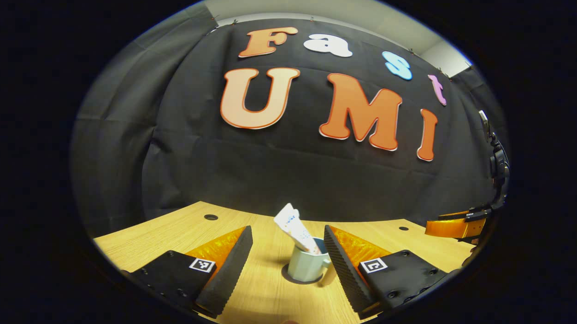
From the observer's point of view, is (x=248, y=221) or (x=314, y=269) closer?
(x=314, y=269)

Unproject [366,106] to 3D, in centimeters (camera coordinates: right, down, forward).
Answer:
(31.1, -25.3, 49.2)

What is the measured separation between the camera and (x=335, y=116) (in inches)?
19.94

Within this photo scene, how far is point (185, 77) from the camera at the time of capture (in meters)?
0.466

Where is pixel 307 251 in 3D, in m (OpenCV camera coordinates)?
(0.035, 0.187, 0.223)

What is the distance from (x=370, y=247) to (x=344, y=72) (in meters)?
0.678

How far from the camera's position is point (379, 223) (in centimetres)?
58.1

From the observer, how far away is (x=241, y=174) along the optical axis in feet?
1.844

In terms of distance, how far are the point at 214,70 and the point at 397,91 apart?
0.882 meters

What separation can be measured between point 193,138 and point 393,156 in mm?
882

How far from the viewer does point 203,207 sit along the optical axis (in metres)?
0.565

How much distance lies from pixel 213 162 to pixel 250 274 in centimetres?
49.3

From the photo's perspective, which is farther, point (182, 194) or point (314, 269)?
point (182, 194)

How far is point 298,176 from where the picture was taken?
55.8cm

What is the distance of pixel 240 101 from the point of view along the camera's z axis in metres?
0.529

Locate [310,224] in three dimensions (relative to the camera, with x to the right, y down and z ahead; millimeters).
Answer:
(94, 301, 571)

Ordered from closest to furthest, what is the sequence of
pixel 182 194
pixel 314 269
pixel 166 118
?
pixel 314 269 → pixel 166 118 → pixel 182 194

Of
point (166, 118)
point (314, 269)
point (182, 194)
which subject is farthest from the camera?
point (182, 194)

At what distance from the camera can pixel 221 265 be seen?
6.4cm

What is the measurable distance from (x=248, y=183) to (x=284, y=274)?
405 mm

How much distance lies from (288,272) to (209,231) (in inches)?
11.69

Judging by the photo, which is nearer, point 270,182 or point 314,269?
point 314,269

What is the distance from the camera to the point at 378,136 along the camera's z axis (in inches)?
20.12
